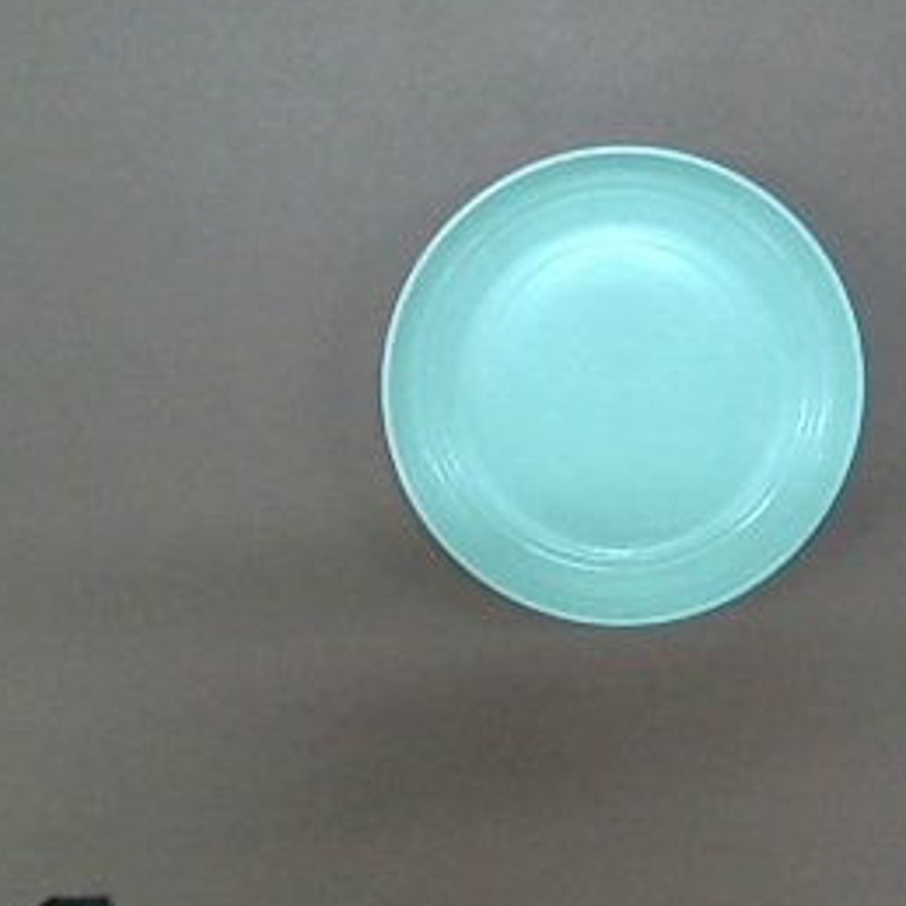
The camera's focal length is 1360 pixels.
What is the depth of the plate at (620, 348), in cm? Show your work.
Real size ≈ 19.7 cm
Opposite edges: (383, 386), (862, 386)
Size in the image = 862 − 383 = 479 px
Distance = focal length × real size ÷ size in the image = 1360 × 19.7 ÷ 479 = 55.9 cm
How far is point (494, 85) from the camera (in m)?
0.56
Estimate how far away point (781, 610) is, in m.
0.60
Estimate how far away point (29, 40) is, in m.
0.55
